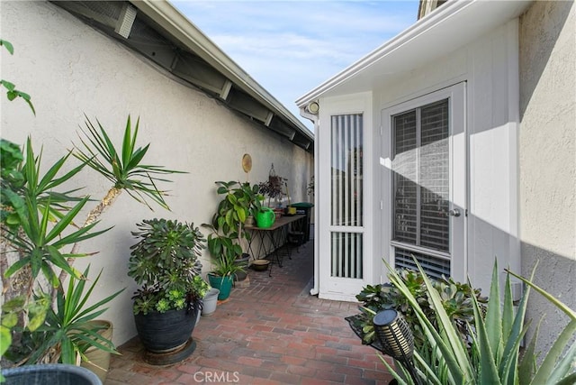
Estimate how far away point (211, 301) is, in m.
3.369
